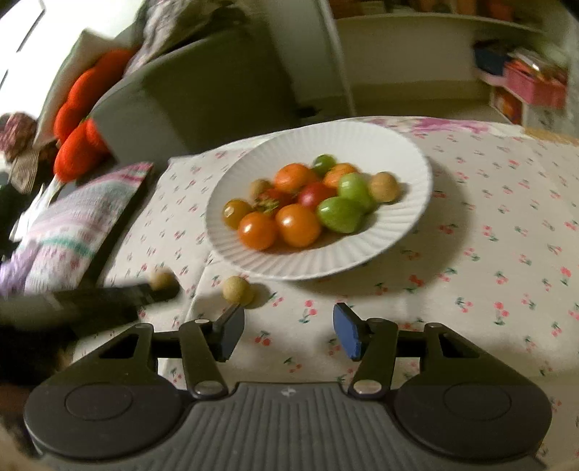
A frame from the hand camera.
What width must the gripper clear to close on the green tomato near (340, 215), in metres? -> My estimate is 0.035 meters.
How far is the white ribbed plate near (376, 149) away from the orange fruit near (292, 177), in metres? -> Around 0.092 meters, point to point.
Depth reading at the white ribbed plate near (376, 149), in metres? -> Close to 0.250 meters.
